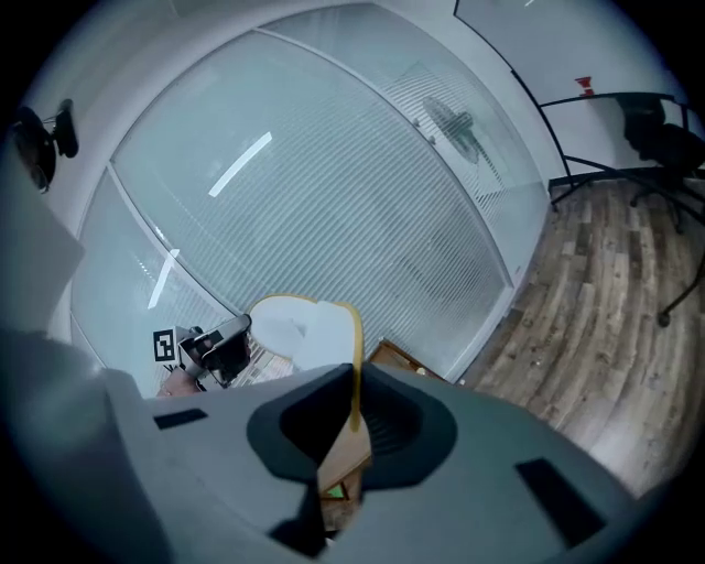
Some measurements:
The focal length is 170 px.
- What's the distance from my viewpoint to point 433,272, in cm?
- About 72.5 centimetres from the camera.
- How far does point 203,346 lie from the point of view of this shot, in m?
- Looks like 0.204 metres.
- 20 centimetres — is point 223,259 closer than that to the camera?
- no
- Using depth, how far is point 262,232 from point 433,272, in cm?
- Just about 73.1 centimetres.
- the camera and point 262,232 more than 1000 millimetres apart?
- no
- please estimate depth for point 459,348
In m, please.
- Depth: 0.872 metres.
